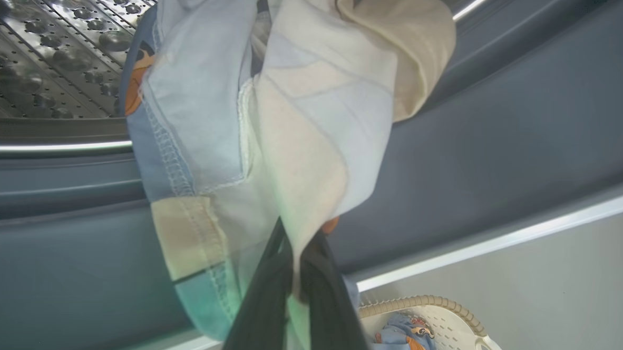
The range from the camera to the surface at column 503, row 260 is 40.5cm.
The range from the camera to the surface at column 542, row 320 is 38.2cm.
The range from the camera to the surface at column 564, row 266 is 40.5cm.
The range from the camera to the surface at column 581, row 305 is 38.9cm.
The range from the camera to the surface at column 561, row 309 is 38.7cm.
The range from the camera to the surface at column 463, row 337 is 27.2cm.
